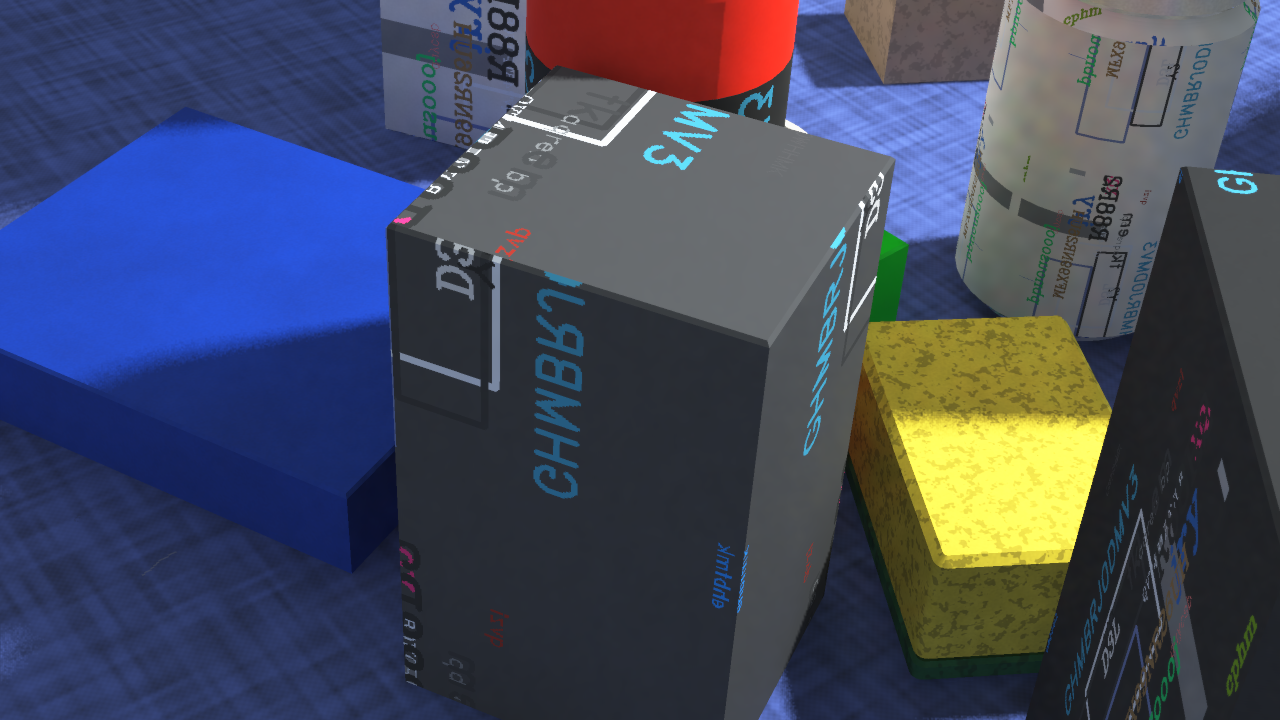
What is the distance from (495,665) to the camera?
380mm

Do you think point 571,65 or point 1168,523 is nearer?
point 1168,523

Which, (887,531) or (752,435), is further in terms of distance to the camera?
(887,531)

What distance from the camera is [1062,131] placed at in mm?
467

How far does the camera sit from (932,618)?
392 millimetres

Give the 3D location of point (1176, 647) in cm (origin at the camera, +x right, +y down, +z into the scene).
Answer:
(8.2, 4.4, 27.3)

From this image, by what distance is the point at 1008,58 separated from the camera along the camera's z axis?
0.475 m

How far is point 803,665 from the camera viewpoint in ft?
1.337

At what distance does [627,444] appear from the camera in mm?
326

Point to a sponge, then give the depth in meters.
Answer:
(974, 483), 0.402 meters

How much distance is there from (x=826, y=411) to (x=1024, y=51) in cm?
15.3

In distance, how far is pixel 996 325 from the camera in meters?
0.449

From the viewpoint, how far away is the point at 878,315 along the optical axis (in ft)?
1.588

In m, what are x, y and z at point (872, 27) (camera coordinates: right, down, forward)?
(0.082, -0.117, 0.628)

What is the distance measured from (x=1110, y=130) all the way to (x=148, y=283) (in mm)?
253

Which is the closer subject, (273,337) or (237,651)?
(237,651)

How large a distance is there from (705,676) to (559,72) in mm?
126

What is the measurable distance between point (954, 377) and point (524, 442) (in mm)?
136
